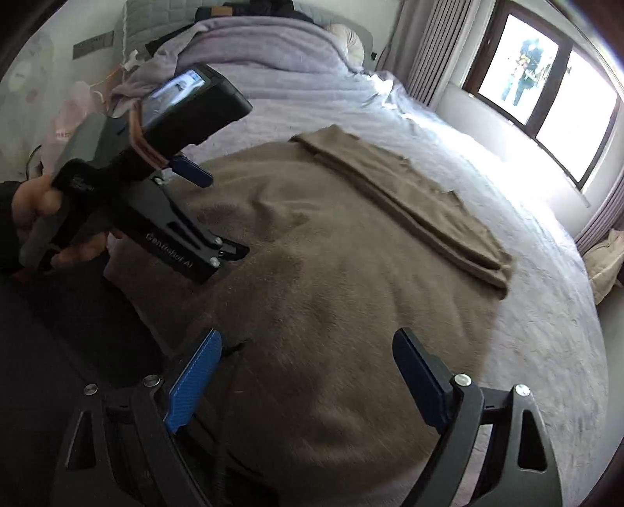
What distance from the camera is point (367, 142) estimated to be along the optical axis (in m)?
0.446

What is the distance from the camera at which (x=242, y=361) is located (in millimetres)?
145

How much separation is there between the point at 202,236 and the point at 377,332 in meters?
0.145

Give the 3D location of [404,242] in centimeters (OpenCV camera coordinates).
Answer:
(11.0, -2.7, 25.1)

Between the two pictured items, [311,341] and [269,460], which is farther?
[311,341]

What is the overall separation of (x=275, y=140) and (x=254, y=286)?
0.927 ft

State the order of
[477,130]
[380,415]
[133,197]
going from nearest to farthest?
[133,197] < [380,415] < [477,130]

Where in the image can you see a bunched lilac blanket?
(265,51)

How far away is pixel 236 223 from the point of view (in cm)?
21.5

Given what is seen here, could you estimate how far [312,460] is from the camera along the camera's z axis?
111 mm

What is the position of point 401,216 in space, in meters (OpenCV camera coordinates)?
(0.121, -0.063, 0.280)

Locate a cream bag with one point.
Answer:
(608, 261)

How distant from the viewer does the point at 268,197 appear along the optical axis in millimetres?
247

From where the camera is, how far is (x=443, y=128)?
0.995m

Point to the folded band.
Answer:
(410, 203)

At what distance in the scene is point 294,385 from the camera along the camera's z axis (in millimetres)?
140

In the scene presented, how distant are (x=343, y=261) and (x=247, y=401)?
13.7cm

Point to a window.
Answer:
[546,86]

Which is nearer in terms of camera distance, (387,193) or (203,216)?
(203,216)

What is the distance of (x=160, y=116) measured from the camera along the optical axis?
87mm

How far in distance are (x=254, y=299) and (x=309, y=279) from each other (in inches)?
1.81
